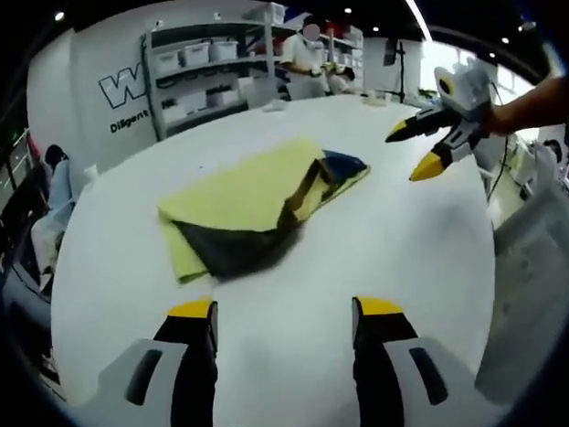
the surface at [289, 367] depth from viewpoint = 0.12 m
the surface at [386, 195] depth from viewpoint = 0.28 m
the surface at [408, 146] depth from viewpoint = 0.46 m
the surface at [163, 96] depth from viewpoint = 1.75 m
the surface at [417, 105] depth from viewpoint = 2.14 m
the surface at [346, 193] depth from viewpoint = 0.30 m
